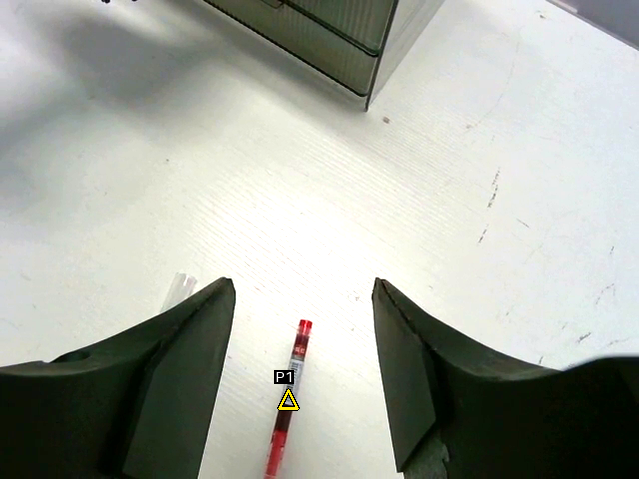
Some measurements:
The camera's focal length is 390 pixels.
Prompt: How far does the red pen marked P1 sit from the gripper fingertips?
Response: 147mm

